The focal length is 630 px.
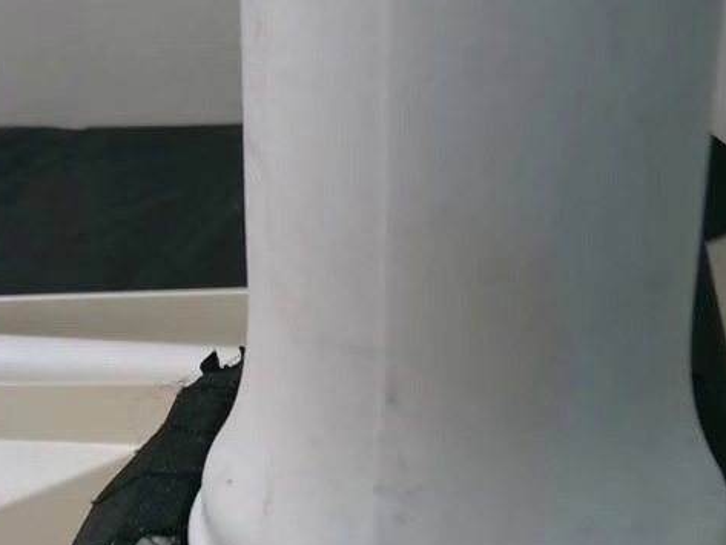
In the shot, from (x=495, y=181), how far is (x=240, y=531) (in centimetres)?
4.0

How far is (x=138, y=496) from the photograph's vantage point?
6.5 cm

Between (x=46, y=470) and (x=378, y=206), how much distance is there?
0.767ft

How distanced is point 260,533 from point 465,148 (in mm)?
40

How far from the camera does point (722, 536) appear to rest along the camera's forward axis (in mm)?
60

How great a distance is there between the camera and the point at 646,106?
0.172 ft

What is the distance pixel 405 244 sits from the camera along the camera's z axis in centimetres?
5.3

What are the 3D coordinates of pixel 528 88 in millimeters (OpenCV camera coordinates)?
(13, -15, 50)

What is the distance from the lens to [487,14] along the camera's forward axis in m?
0.048

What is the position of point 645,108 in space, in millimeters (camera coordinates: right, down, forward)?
(24, -14, 52)

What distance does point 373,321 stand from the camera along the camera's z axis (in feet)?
0.179

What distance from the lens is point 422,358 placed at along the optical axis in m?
0.054

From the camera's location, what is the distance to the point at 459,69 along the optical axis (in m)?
0.049

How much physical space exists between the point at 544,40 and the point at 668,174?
0.68 inches

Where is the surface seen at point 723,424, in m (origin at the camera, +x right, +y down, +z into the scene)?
(0.045, 0.019, 0.074)

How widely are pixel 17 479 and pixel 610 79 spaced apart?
25.7cm

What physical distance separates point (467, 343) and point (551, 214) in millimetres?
13

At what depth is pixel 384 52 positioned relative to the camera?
5.0 cm
